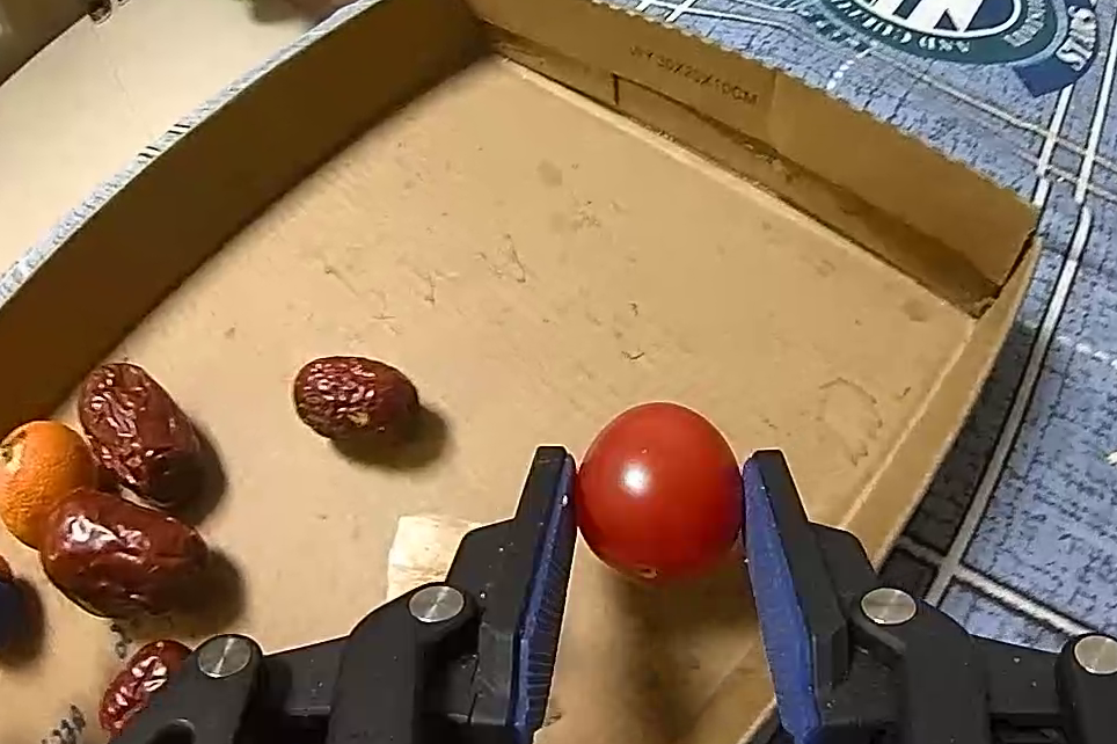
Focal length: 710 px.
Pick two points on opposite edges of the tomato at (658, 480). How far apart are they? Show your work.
True size ≈ 3.1 cm
Endpoints: (658, 402), (658, 582)
Size in the image = 582 - 402 = 180 px
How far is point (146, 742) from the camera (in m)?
0.048
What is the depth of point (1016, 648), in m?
0.071
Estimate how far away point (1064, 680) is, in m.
0.062
